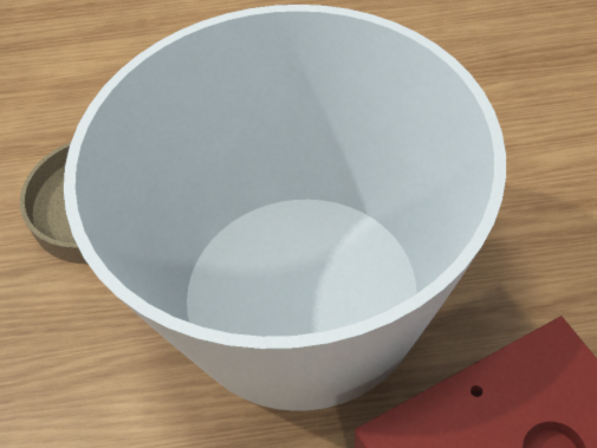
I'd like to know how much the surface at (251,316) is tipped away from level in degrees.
0
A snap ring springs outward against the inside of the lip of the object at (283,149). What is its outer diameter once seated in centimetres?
13.7
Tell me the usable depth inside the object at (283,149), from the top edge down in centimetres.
9.3
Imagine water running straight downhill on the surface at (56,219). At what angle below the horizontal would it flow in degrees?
0
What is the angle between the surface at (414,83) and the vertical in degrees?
11
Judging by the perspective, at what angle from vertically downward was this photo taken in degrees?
35
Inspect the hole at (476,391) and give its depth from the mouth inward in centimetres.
0.7
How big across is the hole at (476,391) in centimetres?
0.4
